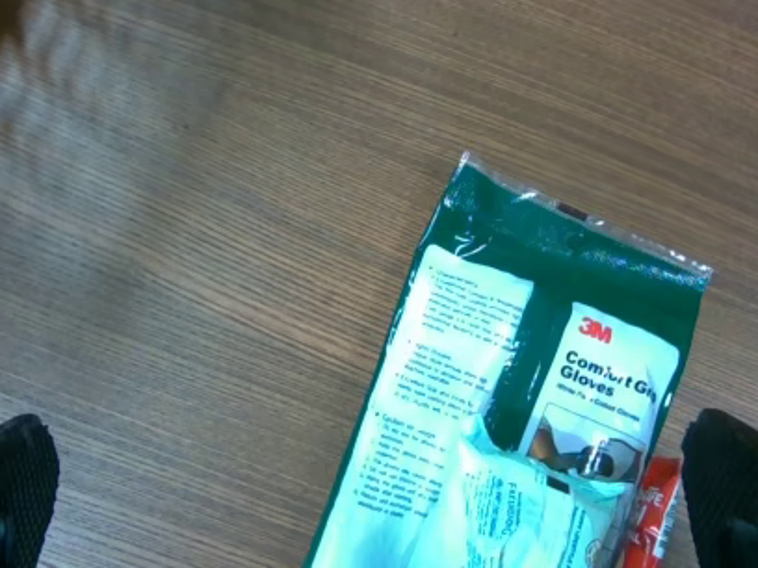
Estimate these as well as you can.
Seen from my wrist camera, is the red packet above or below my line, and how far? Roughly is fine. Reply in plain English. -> Roughly 0.14 m down.
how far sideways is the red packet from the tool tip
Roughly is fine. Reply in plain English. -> Should be 0.12 m right.
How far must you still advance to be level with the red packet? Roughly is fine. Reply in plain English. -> Estimated 0.10 m.
